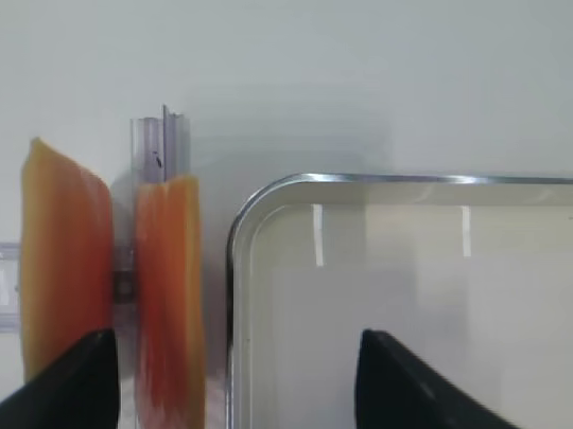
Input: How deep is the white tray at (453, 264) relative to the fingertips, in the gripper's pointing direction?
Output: 9.3 cm
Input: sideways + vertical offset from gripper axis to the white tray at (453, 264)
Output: right: 9.0 cm; down: 2.1 cm
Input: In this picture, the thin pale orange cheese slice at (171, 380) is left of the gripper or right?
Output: left
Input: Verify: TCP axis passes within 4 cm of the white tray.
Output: no
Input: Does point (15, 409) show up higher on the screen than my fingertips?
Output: no
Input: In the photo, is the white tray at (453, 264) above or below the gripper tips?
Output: above
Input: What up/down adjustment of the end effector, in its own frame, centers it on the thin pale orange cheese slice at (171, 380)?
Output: down: 1.1 cm
